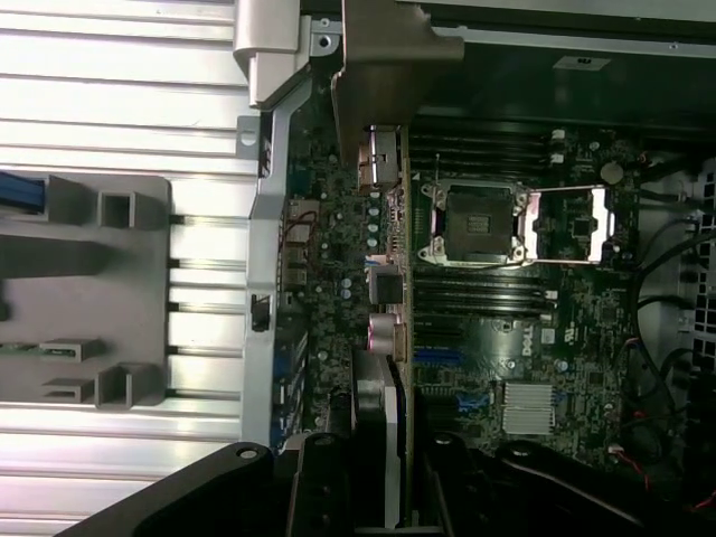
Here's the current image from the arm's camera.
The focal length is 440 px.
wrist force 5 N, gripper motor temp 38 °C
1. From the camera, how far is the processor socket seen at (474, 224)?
0.379 meters.
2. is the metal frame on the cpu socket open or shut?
open
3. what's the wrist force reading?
5 N
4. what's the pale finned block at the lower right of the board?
a heatsink
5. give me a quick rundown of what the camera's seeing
We're looking down at a computer's internals, with a green circuit board on the right carrying a processor socket and memory slots. Ribbed metal panelling and a grey plastic piece are on the left. Black gripper fingers reach in from the bottom edge, around an upright board in the middle.
